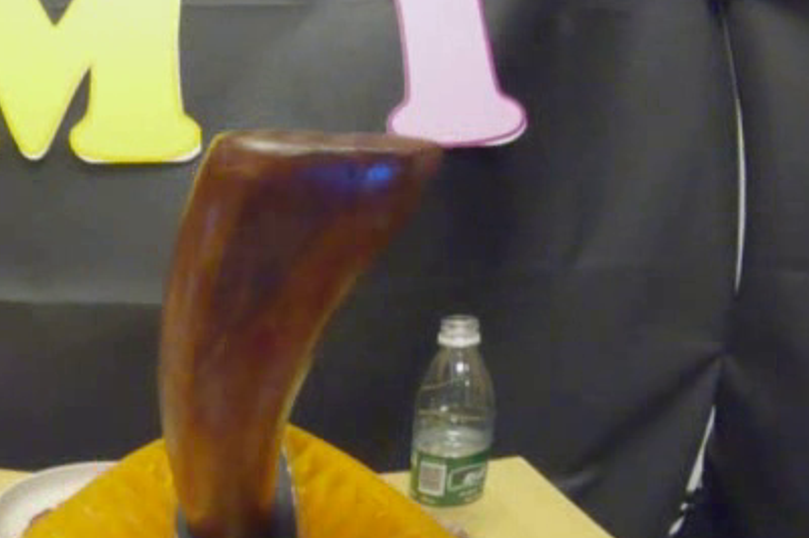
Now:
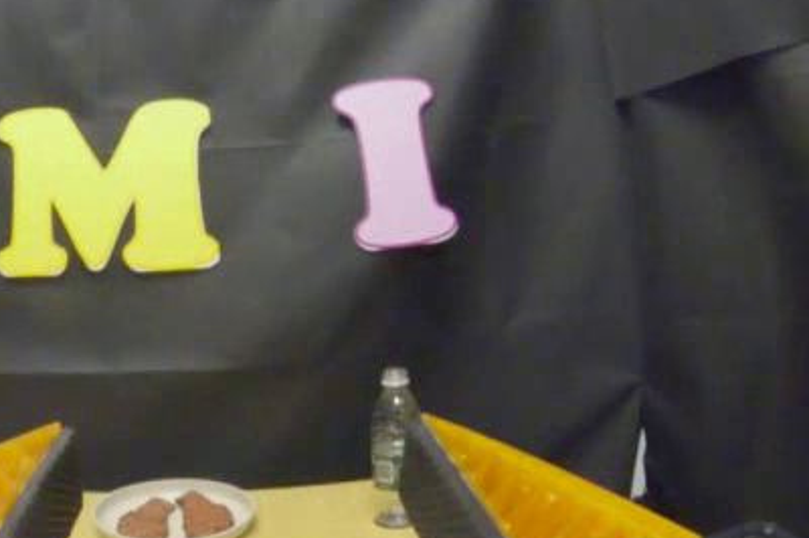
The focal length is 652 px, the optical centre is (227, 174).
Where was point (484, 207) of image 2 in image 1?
[553, 108]
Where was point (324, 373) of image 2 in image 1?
[331, 315]
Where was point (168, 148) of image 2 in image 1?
[141, 1]
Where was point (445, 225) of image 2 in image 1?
[510, 122]
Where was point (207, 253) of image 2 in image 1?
[183, 141]
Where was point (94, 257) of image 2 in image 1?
[31, 141]
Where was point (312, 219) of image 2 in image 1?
[330, 102]
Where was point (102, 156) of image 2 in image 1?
[53, 10]
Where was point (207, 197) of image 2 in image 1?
[188, 65]
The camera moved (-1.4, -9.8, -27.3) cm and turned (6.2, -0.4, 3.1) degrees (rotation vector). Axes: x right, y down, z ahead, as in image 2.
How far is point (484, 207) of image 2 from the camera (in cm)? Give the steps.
In image 1: (553, 108)
Lens distortion: too large to triangulate
Depth ≈ 104.5 cm
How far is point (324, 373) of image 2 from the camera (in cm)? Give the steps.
In image 1: (331, 315)
Lens distortion: too large to triangulate
Depth ≈ 100.3 cm
